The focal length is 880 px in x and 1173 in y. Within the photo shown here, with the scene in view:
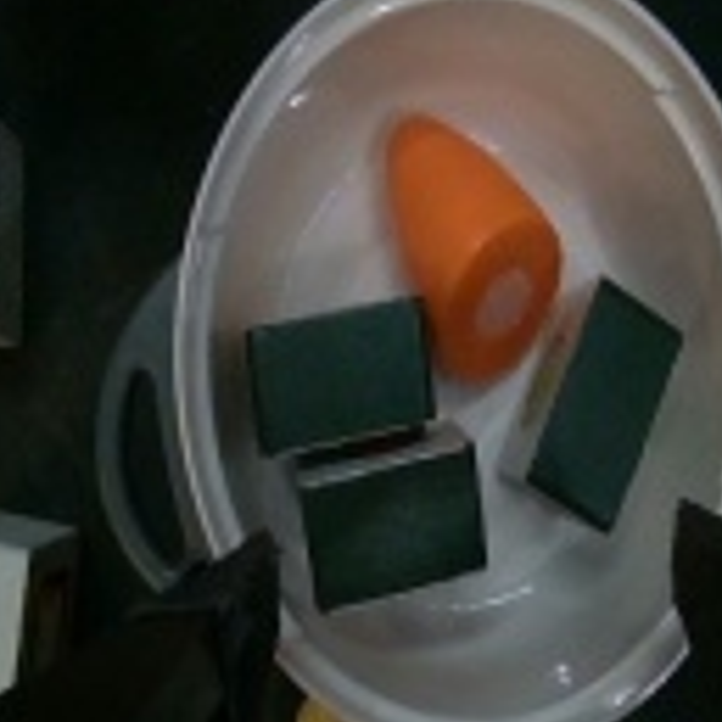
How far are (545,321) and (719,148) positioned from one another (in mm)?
54

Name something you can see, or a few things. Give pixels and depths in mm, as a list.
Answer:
- white pot (333, 53): 171 mm

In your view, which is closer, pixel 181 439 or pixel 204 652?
pixel 204 652

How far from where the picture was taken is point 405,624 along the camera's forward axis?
19.9 centimetres

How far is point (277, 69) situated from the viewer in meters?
0.167

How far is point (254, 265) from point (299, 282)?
0.083ft

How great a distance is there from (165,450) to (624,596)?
101 millimetres

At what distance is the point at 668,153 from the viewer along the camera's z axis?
179 mm

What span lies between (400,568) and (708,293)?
0.077 metres

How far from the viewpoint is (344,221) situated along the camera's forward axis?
21.2cm

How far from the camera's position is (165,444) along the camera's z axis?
0.169m

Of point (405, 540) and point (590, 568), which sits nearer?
point (405, 540)

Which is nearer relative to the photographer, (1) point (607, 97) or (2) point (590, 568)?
(1) point (607, 97)

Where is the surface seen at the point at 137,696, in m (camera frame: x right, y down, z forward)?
(-0.024, 0.027, 0.094)

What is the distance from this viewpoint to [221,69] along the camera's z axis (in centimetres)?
21.9

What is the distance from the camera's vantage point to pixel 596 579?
0.203 meters

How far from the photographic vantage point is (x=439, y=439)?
7.16 inches

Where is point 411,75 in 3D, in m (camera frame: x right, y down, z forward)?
(0.011, -0.046, 0.192)
